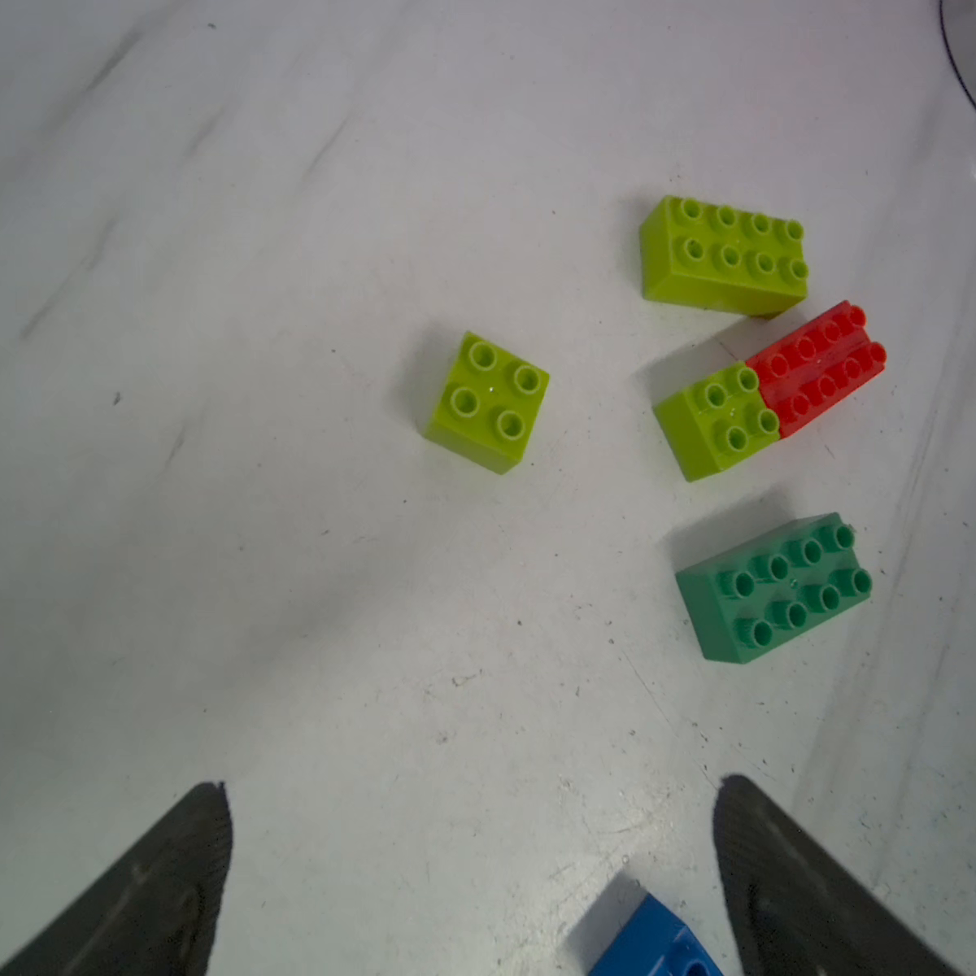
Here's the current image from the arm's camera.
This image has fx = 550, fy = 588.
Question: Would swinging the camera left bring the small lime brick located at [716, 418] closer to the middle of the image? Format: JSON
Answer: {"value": "no"}

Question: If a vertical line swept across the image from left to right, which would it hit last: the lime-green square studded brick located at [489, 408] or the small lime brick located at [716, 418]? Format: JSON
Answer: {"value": "the small lime brick"}

